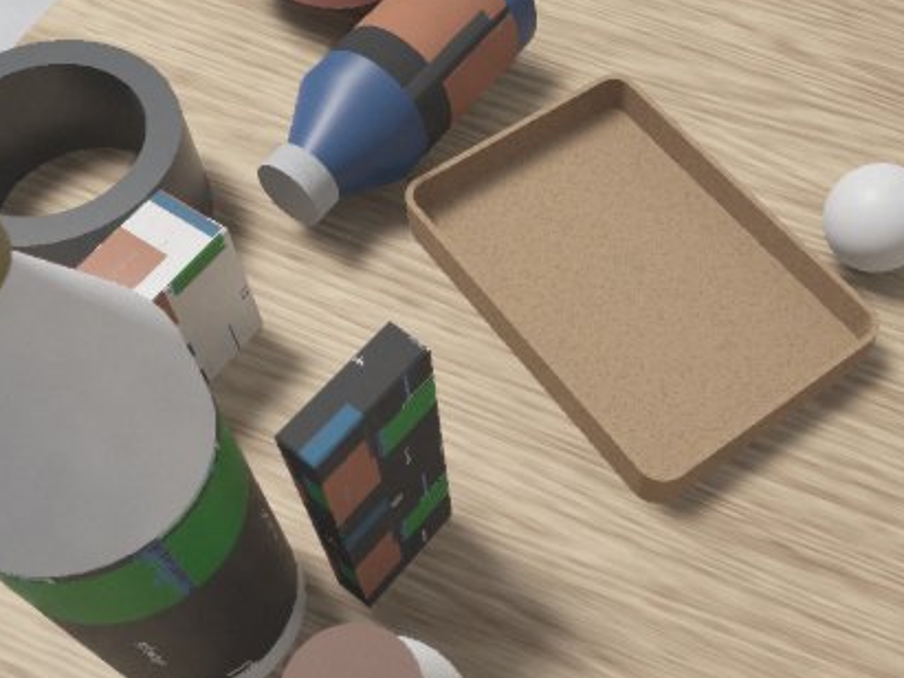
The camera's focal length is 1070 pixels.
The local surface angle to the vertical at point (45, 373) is 27°.
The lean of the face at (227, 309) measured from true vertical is 0°.
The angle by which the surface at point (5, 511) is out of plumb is 27°.
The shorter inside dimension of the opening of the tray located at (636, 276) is 11.0 centimeters.
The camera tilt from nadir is 32°.
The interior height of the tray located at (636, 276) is 1.7 centimeters.
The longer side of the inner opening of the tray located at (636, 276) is 16.0 centimeters.
